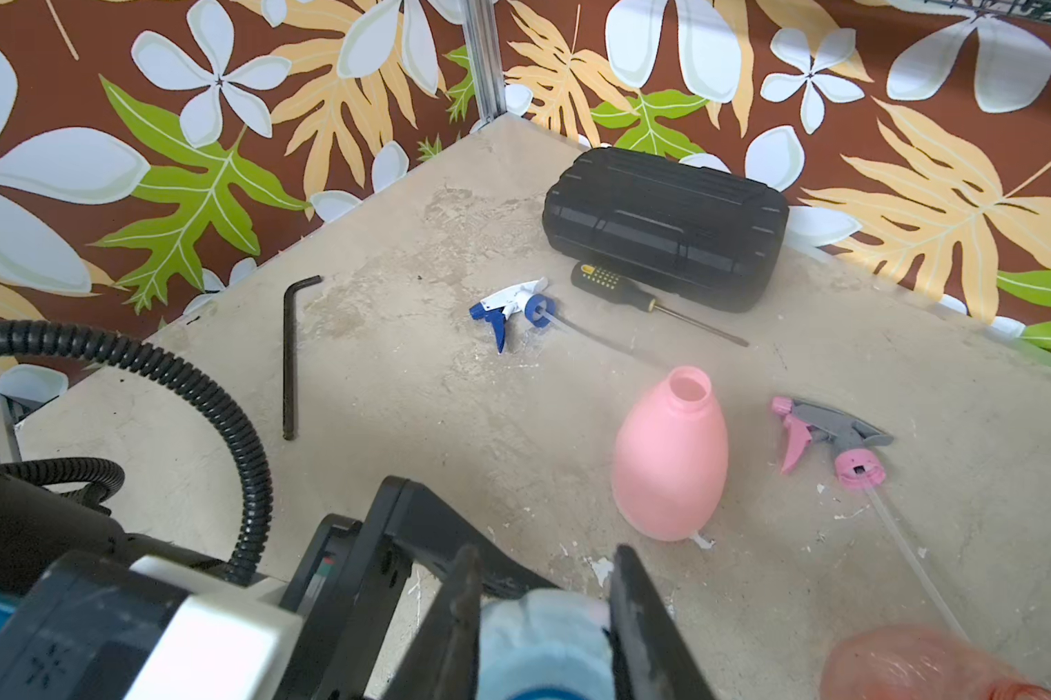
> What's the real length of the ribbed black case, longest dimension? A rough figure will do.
around 25cm
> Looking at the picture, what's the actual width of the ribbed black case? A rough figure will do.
around 14cm
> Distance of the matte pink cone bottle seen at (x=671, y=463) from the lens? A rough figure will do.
around 29cm
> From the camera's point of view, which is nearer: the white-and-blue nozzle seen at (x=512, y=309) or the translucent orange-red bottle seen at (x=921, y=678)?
the translucent orange-red bottle
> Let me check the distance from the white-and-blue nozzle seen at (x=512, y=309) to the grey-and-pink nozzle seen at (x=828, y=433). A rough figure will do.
around 31cm
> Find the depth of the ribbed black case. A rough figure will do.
around 48cm
